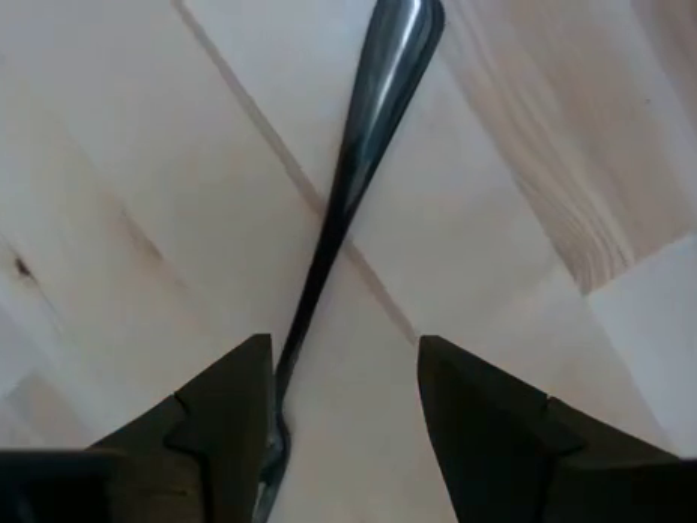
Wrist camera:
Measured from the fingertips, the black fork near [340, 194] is 0.04 m away.
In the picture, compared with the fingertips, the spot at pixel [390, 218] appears higher.
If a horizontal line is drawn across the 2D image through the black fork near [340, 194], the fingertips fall below it.
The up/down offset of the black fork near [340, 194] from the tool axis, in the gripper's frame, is 0.03 m up.
